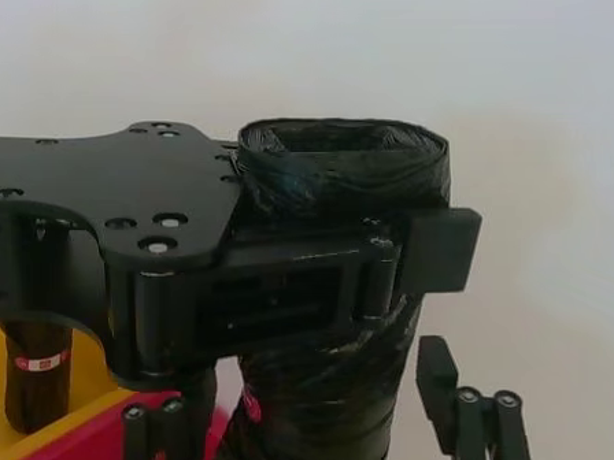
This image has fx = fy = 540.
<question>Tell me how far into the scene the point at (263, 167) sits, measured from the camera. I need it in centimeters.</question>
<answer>10.6 cm.</answer>
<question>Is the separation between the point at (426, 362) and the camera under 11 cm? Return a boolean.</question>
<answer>False</answer>
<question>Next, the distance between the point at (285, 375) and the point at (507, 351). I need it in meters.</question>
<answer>0.159 m.</answer>
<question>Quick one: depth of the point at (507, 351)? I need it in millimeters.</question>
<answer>249 mm.</answer>
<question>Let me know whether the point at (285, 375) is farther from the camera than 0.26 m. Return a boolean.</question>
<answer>False</answer>
